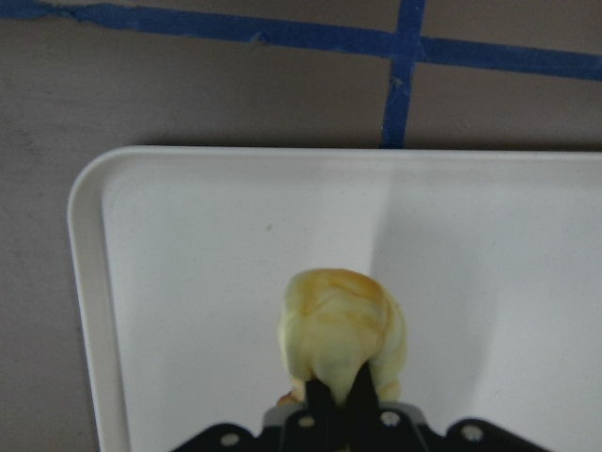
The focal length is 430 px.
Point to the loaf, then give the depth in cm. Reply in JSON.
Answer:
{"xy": [343, 324], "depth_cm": 13.8}

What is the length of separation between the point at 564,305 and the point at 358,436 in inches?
5.76

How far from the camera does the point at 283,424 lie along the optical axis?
4.53 inches

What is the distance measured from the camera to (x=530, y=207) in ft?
0.639

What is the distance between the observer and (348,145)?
0.193 metres

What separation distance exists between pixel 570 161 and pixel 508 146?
2.7 centimetres

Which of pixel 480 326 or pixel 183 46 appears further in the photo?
pixel 480 326

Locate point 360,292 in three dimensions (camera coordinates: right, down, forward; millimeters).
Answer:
(18, 23, 147)

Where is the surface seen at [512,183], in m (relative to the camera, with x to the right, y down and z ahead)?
(0.091, -0.018, 0.192)

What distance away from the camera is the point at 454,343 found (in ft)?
0.702

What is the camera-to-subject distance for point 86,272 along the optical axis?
209mm

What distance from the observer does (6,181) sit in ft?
0.666

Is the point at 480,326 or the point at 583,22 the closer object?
the point at 583,22

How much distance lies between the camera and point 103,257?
0.209 m

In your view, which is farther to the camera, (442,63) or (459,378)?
(459,378)

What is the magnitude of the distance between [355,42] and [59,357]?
0.214 meters

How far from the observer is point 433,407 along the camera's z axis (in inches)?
8.81

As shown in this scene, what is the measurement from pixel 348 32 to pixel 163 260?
0.133 metres
